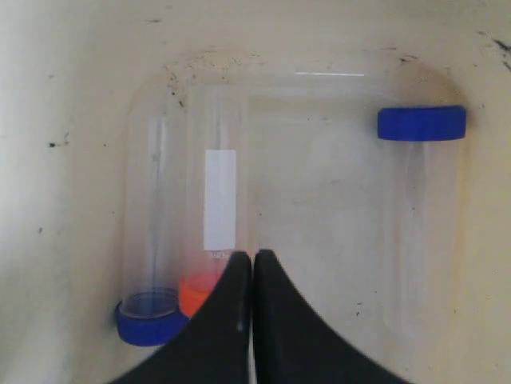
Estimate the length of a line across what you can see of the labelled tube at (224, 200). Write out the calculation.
Actual size ≈ 3.1 cm
Endpoints: (186, 199), (246, 202)
Size in pixels = sqrt((246 - 186)^2 + (202 - 199)^2) = 60 px
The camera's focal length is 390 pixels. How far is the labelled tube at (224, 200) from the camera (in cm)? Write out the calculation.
Distance from the camera = focal length * actual size / size in pixels = 390 * 3.1 / 60 = 20.1 cm
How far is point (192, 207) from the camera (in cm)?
20.2
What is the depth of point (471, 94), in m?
0.154
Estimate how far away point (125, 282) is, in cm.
20.0
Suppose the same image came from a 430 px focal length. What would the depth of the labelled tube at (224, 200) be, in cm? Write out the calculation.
Distance from the camera = focal length * actual size / size in pixels = 430 * 3.1 / 60 = 22.2 cm
